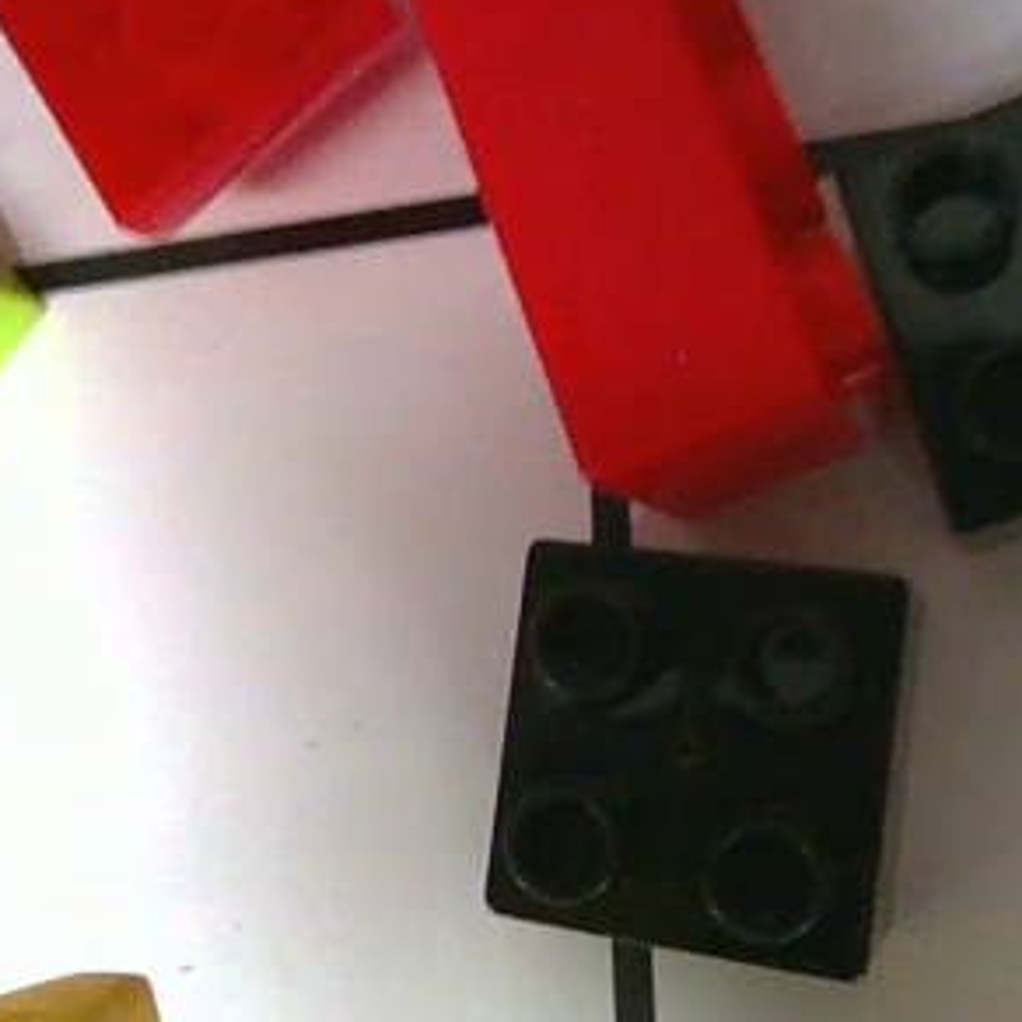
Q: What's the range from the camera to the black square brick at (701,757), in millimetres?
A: 110 mm
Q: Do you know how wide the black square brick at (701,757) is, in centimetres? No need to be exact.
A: 3 cm
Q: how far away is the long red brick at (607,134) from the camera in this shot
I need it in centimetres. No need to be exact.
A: 10 cm
